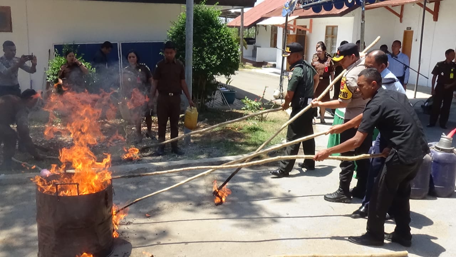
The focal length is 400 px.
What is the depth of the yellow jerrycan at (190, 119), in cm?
679.7
